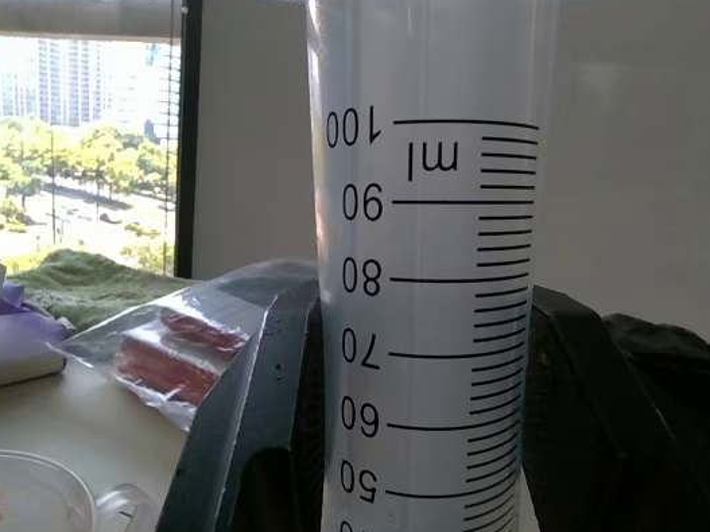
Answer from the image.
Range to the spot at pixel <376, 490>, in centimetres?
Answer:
7.7 cm
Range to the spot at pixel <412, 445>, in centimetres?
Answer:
7.4 cm
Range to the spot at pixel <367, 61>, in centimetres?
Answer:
6.8 cm
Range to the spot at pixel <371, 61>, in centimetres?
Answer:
6.8 cm
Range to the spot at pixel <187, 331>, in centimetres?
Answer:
42.1 cm
